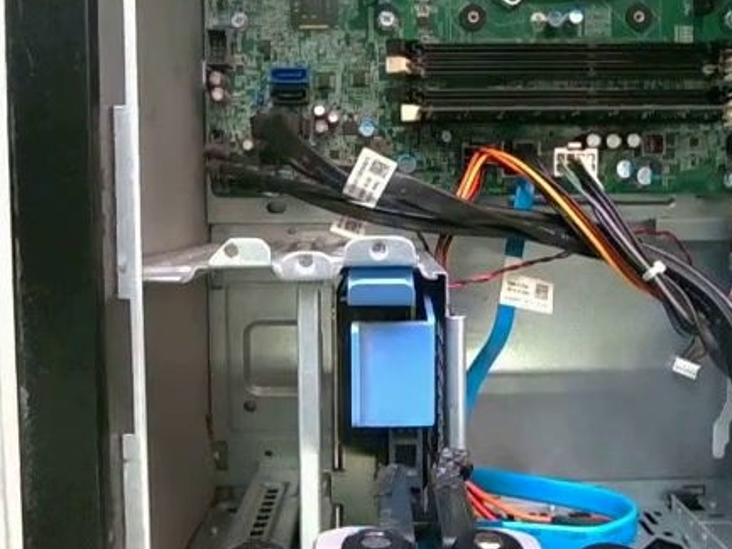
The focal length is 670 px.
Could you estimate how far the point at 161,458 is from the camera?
9.49 inches

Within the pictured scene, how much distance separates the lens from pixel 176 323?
0.883ft

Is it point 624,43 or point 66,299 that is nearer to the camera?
point 66,299

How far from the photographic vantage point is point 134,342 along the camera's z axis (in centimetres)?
15.7

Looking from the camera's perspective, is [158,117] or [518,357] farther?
[518,357]

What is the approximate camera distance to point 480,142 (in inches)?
10.88

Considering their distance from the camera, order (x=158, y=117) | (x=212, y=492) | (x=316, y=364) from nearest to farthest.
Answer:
(x=316, y=364) < (x=158, y=117) < (x=212, y=492)

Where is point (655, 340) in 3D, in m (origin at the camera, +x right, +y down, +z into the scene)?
(0.141, 0.032, 0.327)

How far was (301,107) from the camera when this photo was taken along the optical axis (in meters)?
0.297

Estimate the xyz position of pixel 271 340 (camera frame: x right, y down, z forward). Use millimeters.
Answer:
(-45, 31, 325)

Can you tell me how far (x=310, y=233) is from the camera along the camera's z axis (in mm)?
316

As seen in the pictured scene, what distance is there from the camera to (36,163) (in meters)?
0.146

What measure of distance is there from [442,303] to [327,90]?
0.504ft

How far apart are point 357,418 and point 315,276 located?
3.6cm

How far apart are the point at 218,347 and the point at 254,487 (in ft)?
0.220

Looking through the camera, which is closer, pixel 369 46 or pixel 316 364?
pixel 316 364

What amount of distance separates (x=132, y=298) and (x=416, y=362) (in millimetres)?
69

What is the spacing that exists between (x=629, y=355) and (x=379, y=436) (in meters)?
0.198

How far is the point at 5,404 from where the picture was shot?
0.335 meters

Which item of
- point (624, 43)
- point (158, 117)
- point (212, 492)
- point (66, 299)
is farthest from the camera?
point (212, 492)

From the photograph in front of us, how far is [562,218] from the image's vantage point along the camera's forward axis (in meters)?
0.260

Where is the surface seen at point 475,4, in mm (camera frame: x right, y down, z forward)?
(49, -121, 291)

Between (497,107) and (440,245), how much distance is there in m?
0.064
